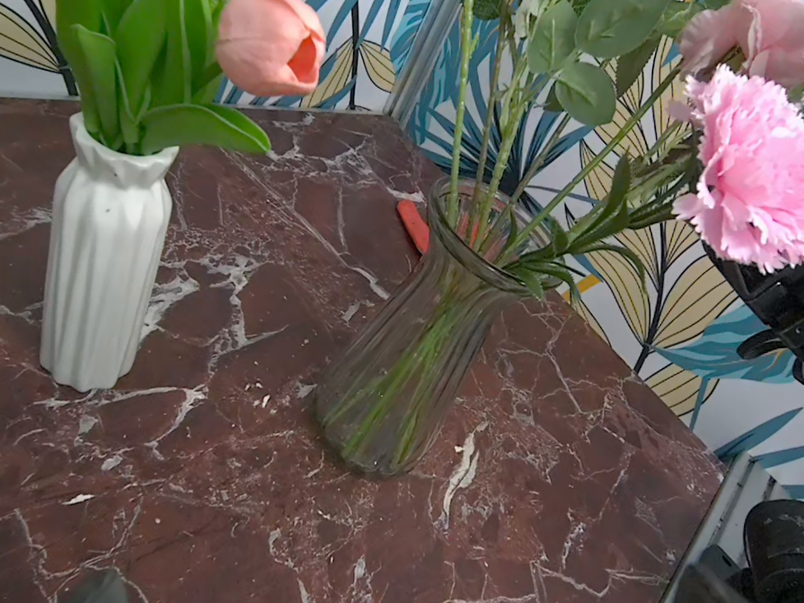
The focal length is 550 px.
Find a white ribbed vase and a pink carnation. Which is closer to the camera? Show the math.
White ribbed vase: pixel (110, 194), depth ≈ 29.7 cm
Pink carnation: pixel (769, 194), depth ≈ 18.6 cm
Compare the depths: 18.6 < 29.7
Answer: pink carnation
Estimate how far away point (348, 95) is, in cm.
93.3
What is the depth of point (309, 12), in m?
0.19
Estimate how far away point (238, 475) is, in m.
0.39
